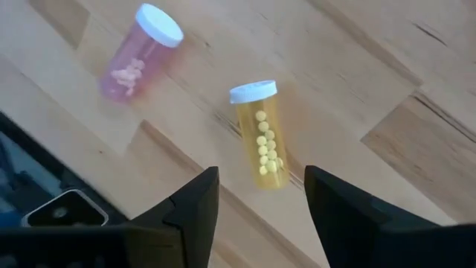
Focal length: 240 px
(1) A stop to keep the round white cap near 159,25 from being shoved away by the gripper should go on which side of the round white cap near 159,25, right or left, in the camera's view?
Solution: left
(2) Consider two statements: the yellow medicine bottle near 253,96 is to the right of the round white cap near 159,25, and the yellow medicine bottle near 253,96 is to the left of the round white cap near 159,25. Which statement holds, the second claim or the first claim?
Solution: the first claim
